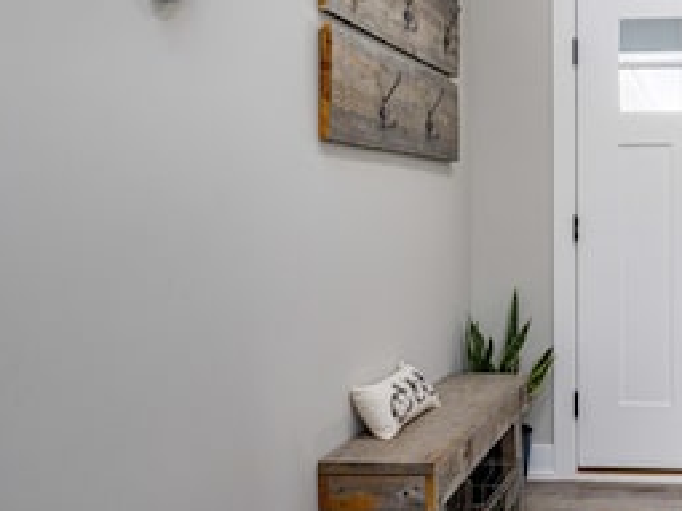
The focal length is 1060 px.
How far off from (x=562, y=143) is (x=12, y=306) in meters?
3.03

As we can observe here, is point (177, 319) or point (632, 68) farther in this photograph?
point (632, 68)

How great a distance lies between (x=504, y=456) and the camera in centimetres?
349

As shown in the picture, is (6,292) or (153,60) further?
(153,60)

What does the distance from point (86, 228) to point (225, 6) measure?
673mm

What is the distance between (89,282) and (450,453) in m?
1.19

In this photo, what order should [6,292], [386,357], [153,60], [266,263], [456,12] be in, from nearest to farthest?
[6,292], [153,60], [266,263], [386,357], [456,12]

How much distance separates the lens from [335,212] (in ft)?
8.91

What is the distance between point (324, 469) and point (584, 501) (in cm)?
168

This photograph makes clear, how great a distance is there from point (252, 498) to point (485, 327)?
7.27ft

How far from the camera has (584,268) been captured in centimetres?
418

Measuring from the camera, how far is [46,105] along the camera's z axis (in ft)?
5.12

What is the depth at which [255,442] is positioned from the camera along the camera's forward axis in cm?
224

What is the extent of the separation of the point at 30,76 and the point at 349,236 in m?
1.38

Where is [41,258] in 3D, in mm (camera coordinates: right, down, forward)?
(-408, 4, 1548)

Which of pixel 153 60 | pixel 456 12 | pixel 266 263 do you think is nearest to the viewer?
pixel 153 60

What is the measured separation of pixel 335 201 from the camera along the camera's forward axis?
2715 mm

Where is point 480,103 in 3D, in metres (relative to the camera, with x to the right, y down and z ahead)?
(0.57, -0.62, 4.28)

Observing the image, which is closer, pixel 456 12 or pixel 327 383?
pixel 327 383

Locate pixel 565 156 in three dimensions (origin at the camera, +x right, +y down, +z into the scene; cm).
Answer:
(90, -40, 418)

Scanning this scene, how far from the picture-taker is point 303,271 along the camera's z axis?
98.6 inches

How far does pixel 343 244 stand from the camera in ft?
9.10

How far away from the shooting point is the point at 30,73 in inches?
60.1
